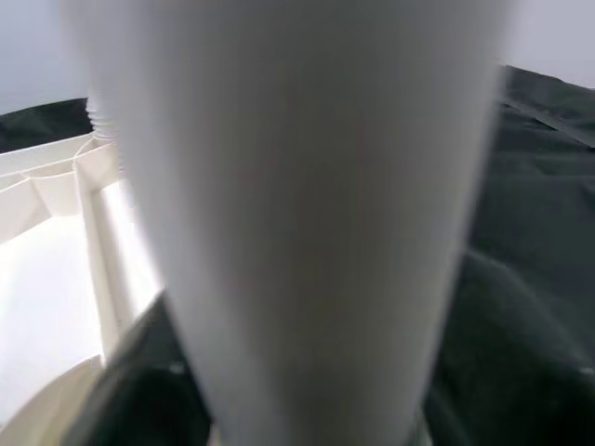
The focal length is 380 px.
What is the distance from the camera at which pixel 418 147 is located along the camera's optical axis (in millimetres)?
68

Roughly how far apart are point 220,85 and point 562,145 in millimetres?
356

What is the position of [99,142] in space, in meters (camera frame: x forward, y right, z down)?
(0.316, -0.167, -0.065)

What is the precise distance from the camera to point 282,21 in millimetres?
52

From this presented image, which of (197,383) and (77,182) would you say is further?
(77,182)

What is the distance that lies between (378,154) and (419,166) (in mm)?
13

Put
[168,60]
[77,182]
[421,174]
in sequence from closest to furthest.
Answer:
[168,60]
[421,174]
[77,182]

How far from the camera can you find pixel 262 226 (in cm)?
6.3

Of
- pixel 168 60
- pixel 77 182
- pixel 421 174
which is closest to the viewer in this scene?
pixel 168 60

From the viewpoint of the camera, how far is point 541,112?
386 mm

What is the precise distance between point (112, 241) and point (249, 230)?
221mm

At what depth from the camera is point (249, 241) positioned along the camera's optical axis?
0.065m

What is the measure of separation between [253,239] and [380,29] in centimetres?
3.8

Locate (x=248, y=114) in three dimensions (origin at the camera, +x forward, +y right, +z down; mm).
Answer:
(56, -7, -16)

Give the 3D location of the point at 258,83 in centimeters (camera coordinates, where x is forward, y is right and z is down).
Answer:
(5.5, -0.5, -2.0)

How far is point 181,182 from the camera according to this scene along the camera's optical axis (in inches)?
2.55

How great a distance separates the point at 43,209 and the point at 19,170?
0.040 meters

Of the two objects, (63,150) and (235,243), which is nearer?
(235,243)

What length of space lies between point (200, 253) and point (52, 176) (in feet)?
0.915

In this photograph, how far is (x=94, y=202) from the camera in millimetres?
295

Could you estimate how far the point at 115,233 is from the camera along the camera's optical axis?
0.258 metres

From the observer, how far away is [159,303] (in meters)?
0.075
